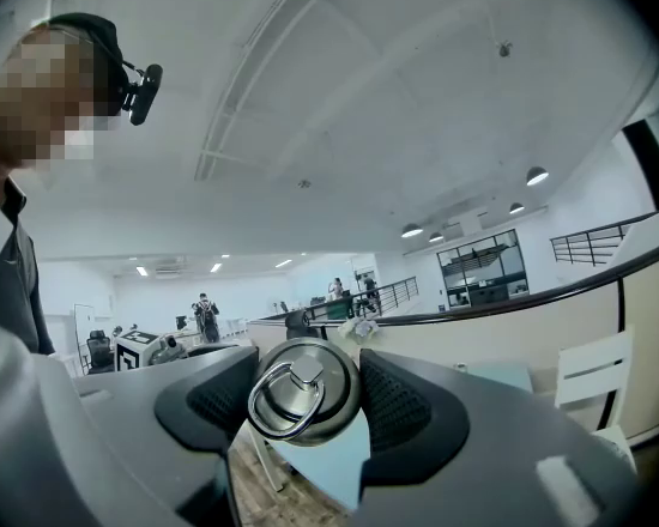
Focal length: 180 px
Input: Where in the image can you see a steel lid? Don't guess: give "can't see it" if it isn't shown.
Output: (x=303, y=392)
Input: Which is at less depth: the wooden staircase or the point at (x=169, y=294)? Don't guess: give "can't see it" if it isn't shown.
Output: can't see it
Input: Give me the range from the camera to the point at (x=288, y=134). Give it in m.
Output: approx. 2.22 m
